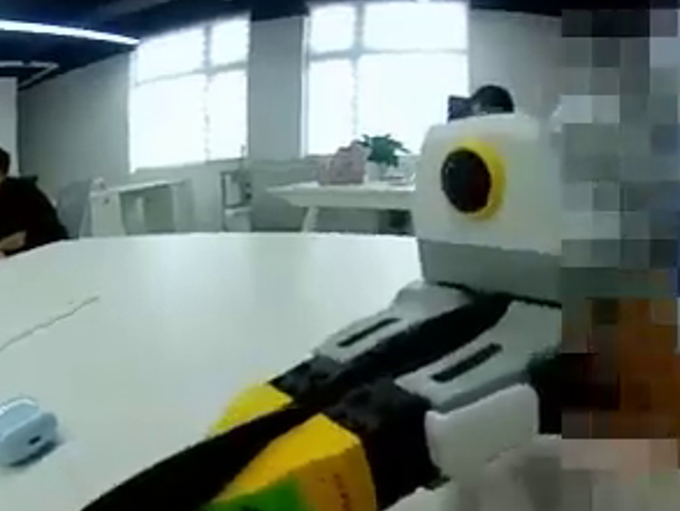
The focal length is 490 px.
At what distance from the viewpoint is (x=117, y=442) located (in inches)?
9.80

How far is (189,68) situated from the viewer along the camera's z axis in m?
4.814

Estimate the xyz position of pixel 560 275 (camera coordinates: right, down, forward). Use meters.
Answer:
(0.066, 0.004, 0.137)

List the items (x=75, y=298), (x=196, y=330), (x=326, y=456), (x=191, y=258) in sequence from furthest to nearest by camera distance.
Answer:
1. (x=191, y=258)
2. (x=75, y=298)
3. (x=196, y=330)
4. (x=326, y=456)

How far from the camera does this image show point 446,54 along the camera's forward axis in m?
4.274

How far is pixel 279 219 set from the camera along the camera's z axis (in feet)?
10.555

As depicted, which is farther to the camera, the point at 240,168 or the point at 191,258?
the point at 240,168

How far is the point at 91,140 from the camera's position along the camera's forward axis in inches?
199.11

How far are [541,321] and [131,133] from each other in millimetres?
5634

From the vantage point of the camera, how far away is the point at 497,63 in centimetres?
414.2

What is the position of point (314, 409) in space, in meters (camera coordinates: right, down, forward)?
(-0.007, 0.039, 0.122)

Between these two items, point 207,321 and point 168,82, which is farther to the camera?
point 168,82

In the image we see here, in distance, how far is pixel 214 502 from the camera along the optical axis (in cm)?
9.7

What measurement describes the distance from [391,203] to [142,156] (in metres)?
3.814

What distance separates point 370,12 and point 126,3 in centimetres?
229.0

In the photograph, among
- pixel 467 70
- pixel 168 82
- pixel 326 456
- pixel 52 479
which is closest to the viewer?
pixel 326 456

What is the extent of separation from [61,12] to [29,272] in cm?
431.7

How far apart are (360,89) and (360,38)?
527mm

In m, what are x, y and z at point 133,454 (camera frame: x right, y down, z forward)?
(-0.118, 0.103, 0.239)

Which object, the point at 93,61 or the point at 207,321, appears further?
the point at 93,61

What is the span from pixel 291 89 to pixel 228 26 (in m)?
1.040

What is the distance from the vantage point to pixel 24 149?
5267 mm

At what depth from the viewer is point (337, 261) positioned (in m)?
0.685
